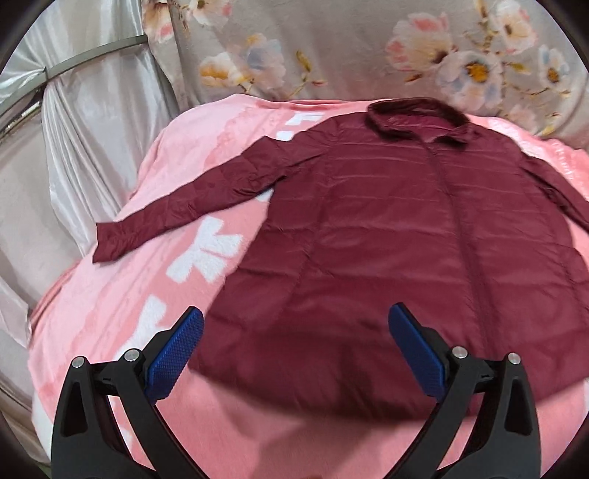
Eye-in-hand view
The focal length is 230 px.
[INFO] z offset the spot at <269, 177> from the spot at <314, 222> (m): 0.097
[INFO] far object the spot at <458, 335> vs the spot at <149, 290>: spot at <149, 290>
[INFO] straight-line distance the spot at <314, 222> to the spot at <458, 335> (m): 0.190
